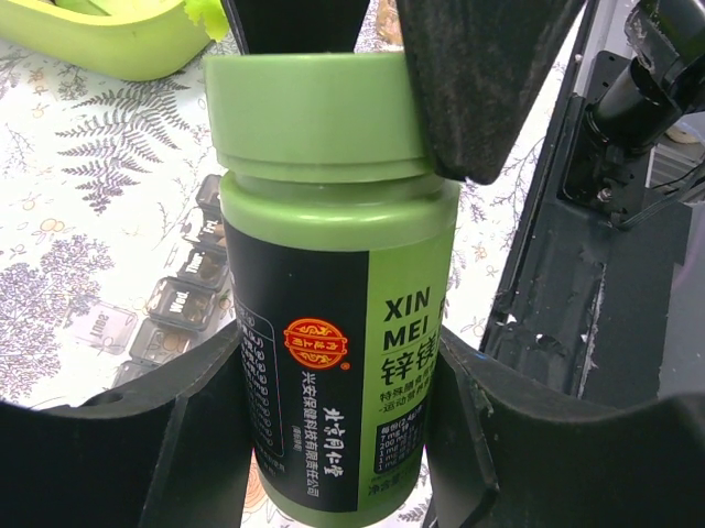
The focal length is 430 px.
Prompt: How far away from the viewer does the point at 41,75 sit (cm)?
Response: 36.8 centimetres

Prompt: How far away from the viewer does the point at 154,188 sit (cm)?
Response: 33.6 centimetres

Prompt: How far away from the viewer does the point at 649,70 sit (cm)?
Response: 31.7 centimetres

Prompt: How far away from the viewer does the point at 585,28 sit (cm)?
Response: 46.4 centimetres

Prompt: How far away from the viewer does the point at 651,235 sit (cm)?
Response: 36.2 centimetres

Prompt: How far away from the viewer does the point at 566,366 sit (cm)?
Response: 31.2 centimetres

